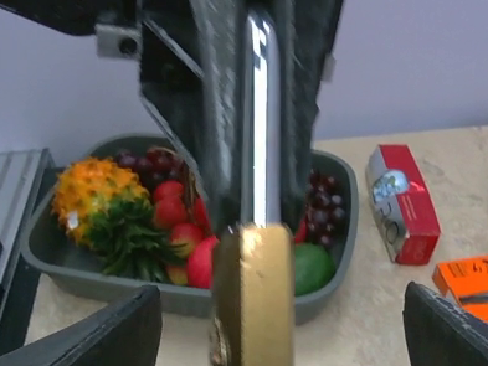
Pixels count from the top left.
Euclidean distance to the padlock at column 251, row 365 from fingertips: 6.8cm
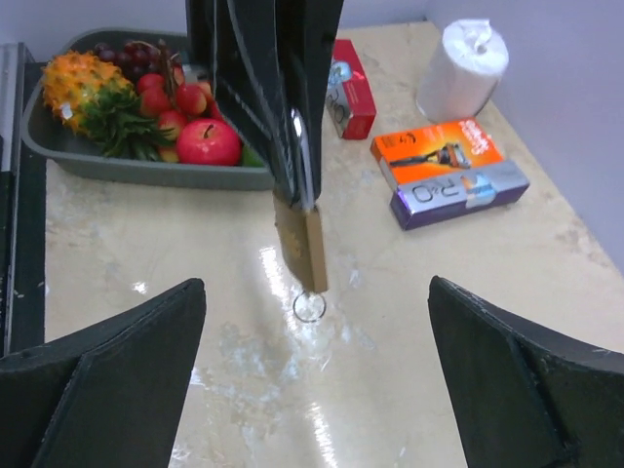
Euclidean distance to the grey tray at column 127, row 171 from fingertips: 40.0cm
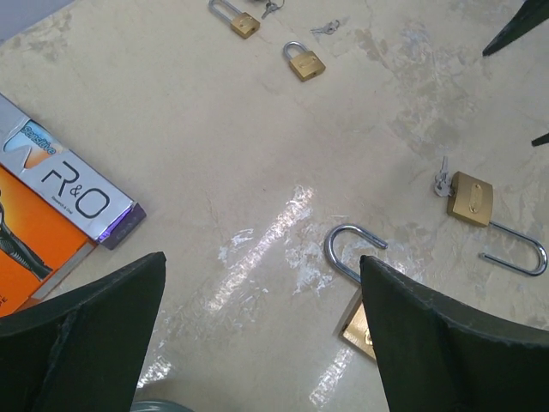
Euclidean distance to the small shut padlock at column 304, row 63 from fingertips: 34.4cm
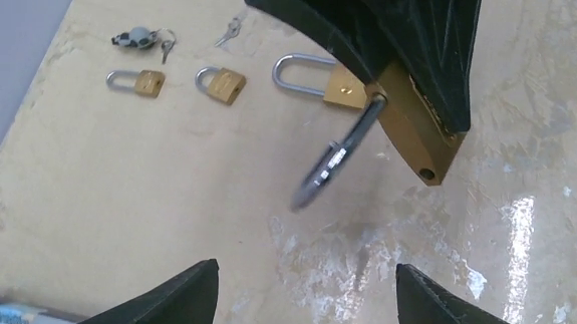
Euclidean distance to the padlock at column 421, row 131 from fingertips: 9.4cm
